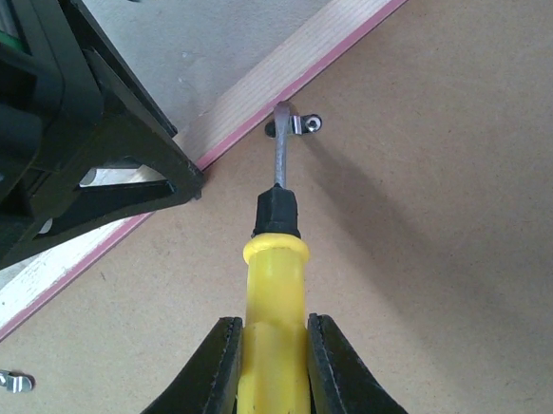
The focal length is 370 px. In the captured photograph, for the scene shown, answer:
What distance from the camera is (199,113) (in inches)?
6.63

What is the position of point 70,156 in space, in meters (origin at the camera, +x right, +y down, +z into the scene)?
(-0.045, -0.011, 0.080)

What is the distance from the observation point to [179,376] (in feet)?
0.204

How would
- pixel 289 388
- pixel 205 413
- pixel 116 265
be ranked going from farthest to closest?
pixel 116 265, pixel 289 388, pixel 205 413

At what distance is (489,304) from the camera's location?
0.431 feet

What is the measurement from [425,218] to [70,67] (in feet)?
0.391

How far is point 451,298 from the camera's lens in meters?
0.134

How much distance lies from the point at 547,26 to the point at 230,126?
0.390 feet

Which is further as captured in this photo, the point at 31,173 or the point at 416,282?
the point at 416,282

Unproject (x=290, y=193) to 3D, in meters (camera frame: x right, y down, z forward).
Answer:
(0.004, -0.004, 0.113)

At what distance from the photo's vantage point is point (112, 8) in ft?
0.591

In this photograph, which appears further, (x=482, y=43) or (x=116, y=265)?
(x=116, y=265)

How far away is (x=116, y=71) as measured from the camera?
12.1 cm

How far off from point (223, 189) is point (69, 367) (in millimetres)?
114

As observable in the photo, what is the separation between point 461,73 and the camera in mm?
135

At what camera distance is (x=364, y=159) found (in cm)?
14.2

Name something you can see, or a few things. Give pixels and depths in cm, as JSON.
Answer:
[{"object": "yellow screwdriver", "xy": [275, 333], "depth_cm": 8.5}, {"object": "small metal clip", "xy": [301, 124], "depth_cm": 14.7}]

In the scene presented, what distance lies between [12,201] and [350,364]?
0.077 m
